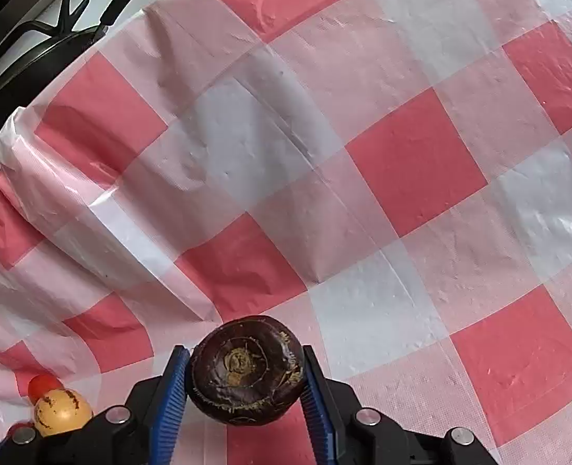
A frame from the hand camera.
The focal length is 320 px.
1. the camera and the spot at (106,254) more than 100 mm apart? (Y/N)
Y
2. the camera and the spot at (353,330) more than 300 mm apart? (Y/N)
N
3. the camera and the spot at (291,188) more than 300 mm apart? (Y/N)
N
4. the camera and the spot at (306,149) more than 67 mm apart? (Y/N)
Y
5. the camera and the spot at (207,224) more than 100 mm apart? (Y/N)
Y
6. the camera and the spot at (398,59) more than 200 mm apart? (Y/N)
N
